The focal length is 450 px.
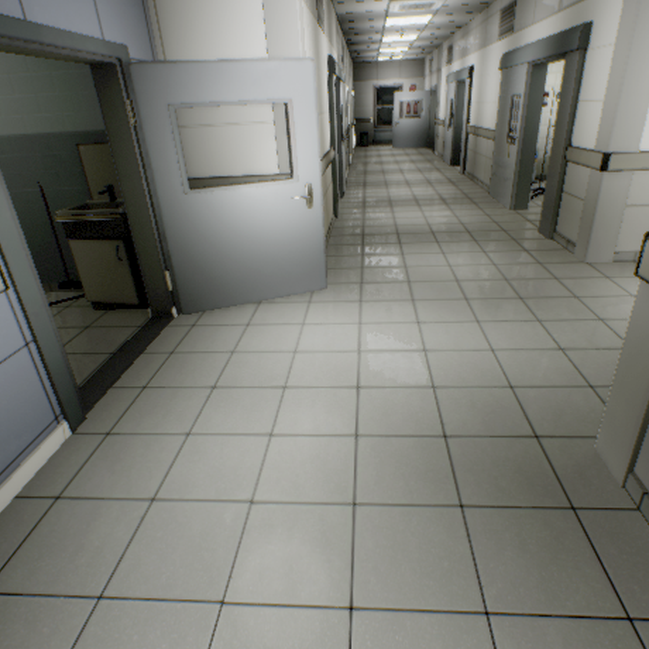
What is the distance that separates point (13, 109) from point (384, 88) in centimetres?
1869

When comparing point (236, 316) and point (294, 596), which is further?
point (236, 316)

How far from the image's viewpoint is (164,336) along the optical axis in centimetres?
392

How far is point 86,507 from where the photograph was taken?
7.30 feet

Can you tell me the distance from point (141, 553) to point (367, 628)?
1020 millimetres

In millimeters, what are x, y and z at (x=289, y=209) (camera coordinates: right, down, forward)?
(-311, -1057, 4192)

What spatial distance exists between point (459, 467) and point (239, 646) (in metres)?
1.30

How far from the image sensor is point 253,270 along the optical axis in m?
4.30

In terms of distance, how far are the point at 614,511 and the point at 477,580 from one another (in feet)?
2.52

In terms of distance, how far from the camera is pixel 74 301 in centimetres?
482

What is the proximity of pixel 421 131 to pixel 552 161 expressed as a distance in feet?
43.4

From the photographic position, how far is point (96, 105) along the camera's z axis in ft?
14.0

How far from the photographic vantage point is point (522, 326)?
3.70 metres

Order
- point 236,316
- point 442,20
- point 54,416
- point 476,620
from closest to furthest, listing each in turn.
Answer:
point 476,620 → point 54,416 → point 236,316 → point 442,20

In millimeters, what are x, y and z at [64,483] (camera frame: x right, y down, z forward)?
(-1366, 838, 2385)

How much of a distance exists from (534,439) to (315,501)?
126 cm

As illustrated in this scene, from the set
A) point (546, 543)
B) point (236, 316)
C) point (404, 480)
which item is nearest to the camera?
point (546, 543)

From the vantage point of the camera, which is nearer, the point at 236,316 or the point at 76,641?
the point at 76,641

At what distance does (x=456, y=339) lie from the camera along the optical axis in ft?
11.7

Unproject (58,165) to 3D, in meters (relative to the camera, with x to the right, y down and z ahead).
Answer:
(-2.61, -1.56, 4.53)

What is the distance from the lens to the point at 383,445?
2499 millimetres

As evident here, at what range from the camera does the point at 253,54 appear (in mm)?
4003

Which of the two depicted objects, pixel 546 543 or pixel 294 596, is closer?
pixel 294 596
